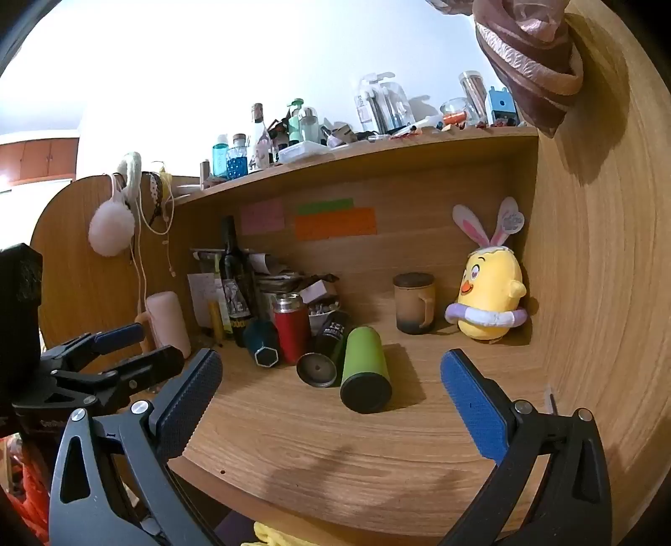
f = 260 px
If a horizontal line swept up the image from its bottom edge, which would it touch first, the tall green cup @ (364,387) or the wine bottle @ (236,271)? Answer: The tall green cup
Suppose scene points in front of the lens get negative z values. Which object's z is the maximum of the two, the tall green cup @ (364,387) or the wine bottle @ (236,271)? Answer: The tall green cup
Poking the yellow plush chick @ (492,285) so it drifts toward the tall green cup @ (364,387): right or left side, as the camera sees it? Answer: Right
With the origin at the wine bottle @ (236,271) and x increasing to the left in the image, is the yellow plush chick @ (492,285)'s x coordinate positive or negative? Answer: Negative
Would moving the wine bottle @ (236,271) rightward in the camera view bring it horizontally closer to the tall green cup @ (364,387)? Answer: Yes
